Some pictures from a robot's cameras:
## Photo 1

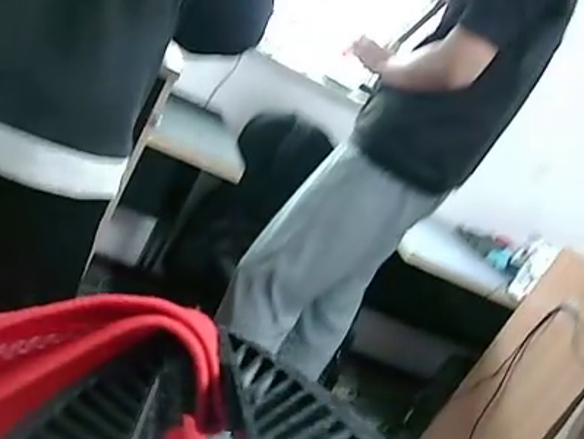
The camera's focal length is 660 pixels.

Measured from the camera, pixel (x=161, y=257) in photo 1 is 219cm away.
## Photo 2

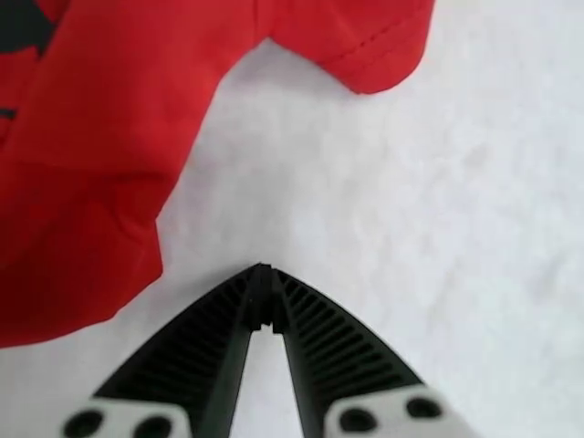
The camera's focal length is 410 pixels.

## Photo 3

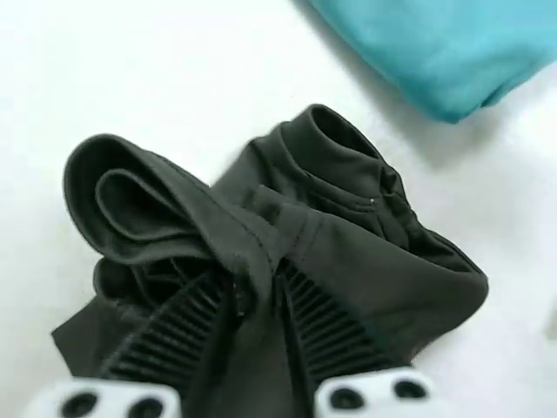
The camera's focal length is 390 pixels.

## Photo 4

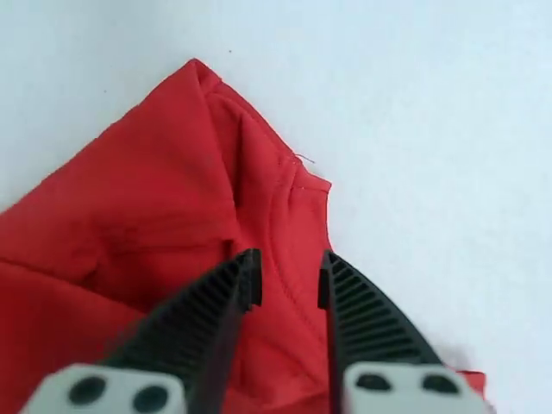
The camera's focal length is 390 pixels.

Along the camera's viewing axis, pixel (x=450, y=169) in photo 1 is 135cm out.
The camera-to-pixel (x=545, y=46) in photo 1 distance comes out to 125cm.
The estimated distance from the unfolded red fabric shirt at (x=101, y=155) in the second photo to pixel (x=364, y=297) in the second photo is 8cm.
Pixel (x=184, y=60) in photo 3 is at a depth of 21cm.
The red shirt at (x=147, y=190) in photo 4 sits 17cm from the camera.
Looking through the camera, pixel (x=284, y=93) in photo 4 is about 18cm away.
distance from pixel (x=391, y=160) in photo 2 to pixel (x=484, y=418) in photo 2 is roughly 9cm
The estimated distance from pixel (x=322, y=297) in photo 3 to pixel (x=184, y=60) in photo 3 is 16cm.
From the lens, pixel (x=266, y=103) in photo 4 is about 18cm away.
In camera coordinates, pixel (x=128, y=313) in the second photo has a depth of 13cm.
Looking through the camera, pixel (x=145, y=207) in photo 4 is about 16cm away.
